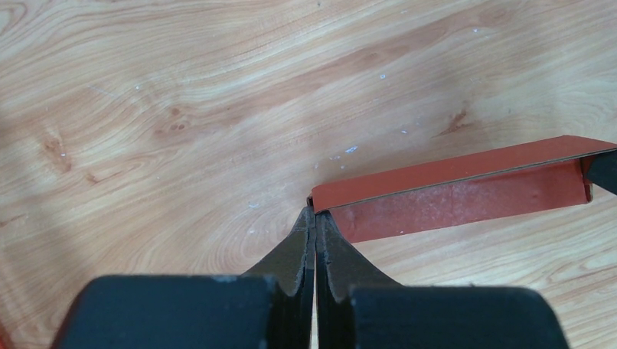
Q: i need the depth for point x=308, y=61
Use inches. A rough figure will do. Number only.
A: 9
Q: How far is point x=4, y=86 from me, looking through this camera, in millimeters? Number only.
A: 237
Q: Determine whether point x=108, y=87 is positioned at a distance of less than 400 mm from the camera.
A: Yes
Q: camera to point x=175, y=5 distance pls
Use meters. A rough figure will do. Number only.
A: 0.23
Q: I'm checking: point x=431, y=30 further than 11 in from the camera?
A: No
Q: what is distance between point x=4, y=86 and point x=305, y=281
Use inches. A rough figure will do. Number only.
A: 11
